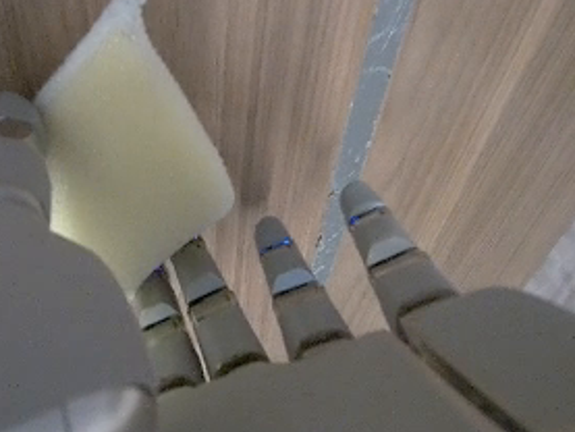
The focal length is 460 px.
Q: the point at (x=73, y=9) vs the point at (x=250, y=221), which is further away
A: Looks like the point at (x=250, y=221).
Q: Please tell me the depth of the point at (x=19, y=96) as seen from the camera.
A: The depth is 4.3 in.
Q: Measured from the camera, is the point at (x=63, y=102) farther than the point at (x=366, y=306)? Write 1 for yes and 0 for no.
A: 0
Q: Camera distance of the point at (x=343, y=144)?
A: Somewhere near 7.8 in.
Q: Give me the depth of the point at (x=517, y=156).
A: 10.6 in or so.
